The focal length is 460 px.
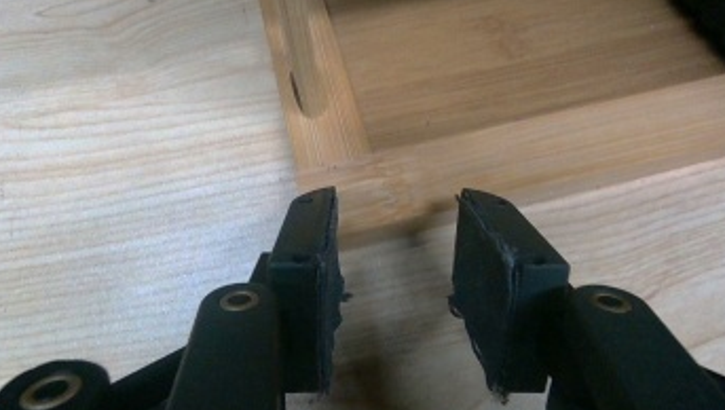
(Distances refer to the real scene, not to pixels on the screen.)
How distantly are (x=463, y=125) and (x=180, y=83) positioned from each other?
0.088 metres

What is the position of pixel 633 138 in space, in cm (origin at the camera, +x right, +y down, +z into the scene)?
(7.0, -1.7, 12.0)

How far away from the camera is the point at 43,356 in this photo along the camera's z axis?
0.108 m

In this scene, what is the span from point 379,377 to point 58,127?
120 millimetres

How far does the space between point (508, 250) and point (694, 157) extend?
0.274 ft

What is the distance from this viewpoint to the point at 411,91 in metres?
0.135

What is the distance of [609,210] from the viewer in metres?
0.121

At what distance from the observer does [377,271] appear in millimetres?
115

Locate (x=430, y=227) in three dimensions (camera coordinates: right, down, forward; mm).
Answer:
(17, 6, 119)

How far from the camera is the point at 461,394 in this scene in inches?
4.01

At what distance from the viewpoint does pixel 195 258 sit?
4.64 inches

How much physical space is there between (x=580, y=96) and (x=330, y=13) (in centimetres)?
8.1

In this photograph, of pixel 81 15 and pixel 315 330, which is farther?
pixel 81 15

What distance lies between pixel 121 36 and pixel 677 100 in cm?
17.1

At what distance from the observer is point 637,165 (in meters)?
0.118

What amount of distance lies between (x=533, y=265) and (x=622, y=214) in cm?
6.5

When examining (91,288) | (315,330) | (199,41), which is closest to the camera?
(315,330)

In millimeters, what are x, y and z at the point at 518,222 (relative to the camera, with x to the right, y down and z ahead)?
(28, 3, 82)

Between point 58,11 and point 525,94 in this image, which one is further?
point 58,11

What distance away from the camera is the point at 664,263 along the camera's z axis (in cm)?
11.4

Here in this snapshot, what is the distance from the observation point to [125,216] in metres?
0.124

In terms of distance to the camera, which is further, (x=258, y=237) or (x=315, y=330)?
(x=258, y=237)

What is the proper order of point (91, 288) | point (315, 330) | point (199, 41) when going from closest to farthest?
point (315, 330) → point (91, 288) → point (199, 41)
